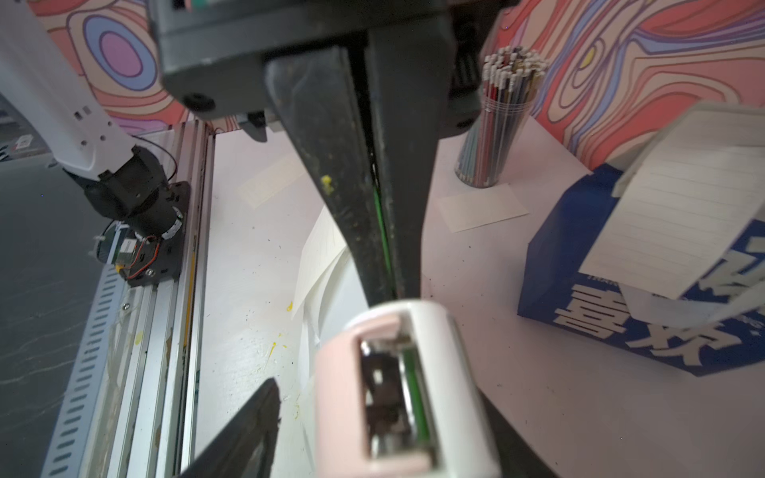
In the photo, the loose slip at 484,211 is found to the right of the gripper.
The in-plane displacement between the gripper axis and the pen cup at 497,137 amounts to 195 mm to the right and 34 mm up.
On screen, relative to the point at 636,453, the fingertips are higher.
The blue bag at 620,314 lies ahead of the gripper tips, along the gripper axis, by 164 mm.
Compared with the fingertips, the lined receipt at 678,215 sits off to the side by 231 mm to the right.
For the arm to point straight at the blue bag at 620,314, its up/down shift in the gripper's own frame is 110 mm down.
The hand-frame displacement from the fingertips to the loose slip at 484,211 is 195 mm to the right, 81 mm down and 375 mm forward.
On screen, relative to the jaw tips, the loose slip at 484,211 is higher.
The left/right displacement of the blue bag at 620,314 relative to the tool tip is 270 mm to the right.
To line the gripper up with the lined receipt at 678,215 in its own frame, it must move 13 mm up.
